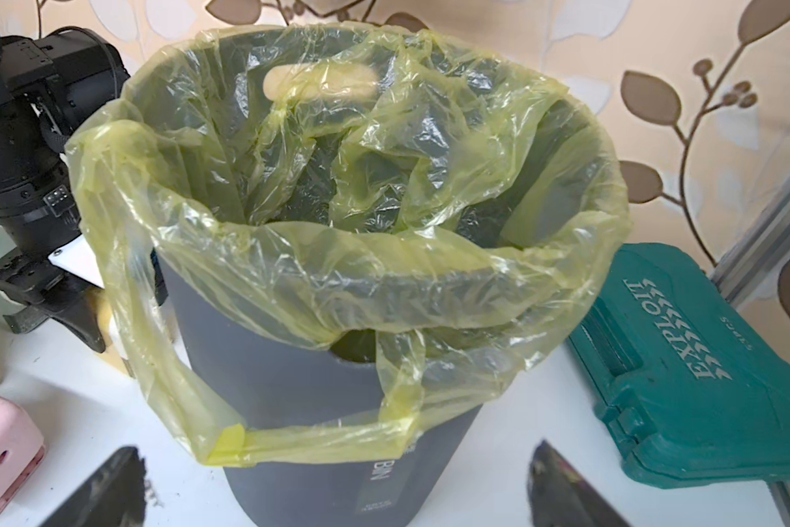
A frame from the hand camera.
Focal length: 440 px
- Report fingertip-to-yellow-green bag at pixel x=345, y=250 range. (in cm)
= 5.5
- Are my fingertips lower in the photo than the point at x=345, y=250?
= yes
